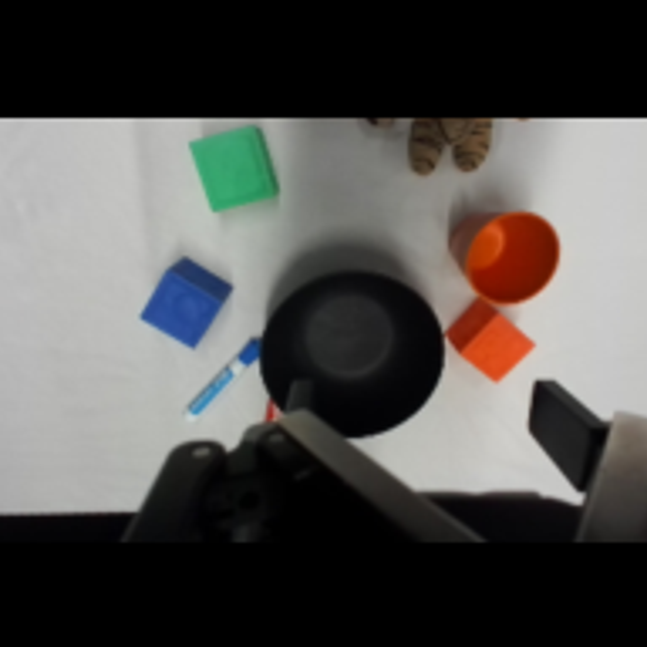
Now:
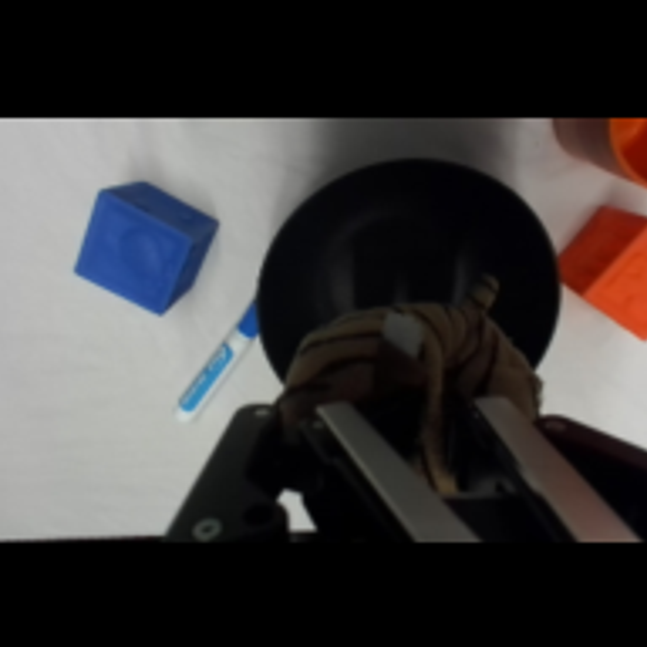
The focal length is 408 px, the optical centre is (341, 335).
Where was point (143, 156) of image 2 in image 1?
[187, 242]
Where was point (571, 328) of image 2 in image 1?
[460, 371]
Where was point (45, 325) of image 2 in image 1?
[94, 346]
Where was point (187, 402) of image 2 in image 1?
[195, 408]
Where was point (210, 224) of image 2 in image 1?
[228, 289]
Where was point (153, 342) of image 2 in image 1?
[174, 363]
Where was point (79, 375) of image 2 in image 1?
[113, 384]
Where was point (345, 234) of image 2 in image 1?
[317, 302]
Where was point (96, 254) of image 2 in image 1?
[156, 308]
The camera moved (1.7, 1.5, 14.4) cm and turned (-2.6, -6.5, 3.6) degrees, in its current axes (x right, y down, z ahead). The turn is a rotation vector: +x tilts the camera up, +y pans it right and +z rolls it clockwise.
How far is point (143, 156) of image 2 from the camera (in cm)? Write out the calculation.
Match in image 1: (187, 242)
Lens distortion: small
Corrected for the turn = (187, 242) rotated by (2.6, 6.5, -3.6) degrees = (231, 234)
Shift in x = 231 - 143 = 88 px
Pixels from centre = 231 - 341 = -110 px
Depth = (focal length * move right - pixels from centre * move ahead) / shift = (408 * 1.7 - (-110) * 14.4) / 88 = (693.6 - (-1584)) / 88 = 2277.6 / 88 = 25.9 cm
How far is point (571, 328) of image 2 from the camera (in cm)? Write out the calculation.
Match in image 1: (460, 371)
Lens distortion: small
Corrected for the turn = (460, 371) rotated by (2.6, 6.5, -3.6) degrees = (513, 344)
Shift in x = 513 - 571 = -58 px
Pixels from centre = 513 - 341 = 172 px
Depth = (focal length * move right - pixels from centre * move ahead) / shift = (408 * 1.7 - 172 * 14.4) / (-58) = (693.6 - 2476.8) / (-58) = -1783.2 / (-58) = 30.7 cm
